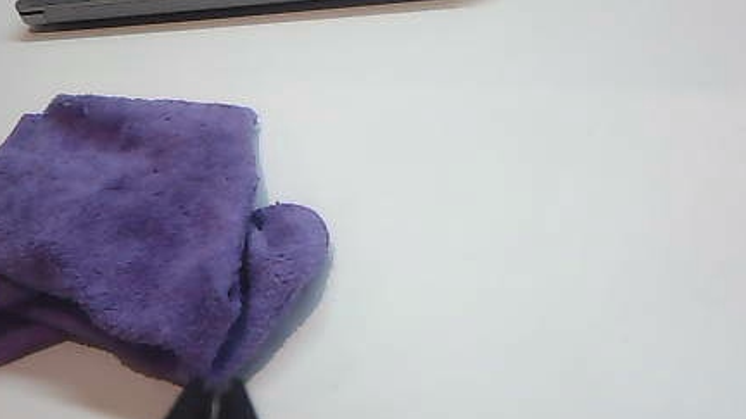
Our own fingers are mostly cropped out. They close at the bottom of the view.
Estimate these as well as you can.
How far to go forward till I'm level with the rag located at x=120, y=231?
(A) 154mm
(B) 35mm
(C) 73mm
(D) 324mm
A
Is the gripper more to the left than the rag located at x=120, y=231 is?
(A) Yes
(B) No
B
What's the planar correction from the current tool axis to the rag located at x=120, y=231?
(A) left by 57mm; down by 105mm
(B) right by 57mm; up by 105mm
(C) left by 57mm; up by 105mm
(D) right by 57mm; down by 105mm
A
